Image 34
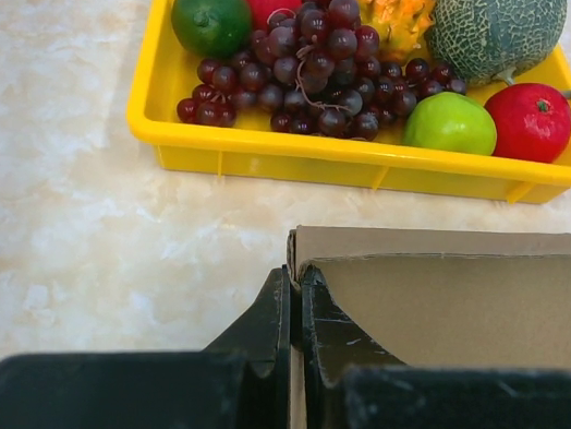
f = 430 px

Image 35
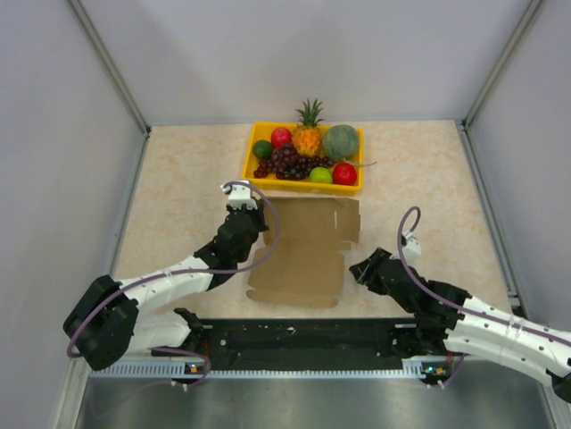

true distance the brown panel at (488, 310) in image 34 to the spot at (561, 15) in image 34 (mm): 307
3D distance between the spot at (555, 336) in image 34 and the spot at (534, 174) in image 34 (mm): 174
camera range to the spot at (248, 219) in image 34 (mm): 326
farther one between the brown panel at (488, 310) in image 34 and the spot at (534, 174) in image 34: spot at (534, 174) in image 34
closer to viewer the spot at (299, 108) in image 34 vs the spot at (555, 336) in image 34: spot at (555, 336) in image 34
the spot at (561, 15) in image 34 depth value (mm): 350
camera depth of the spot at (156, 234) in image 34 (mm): 309
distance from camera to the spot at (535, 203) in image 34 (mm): 377
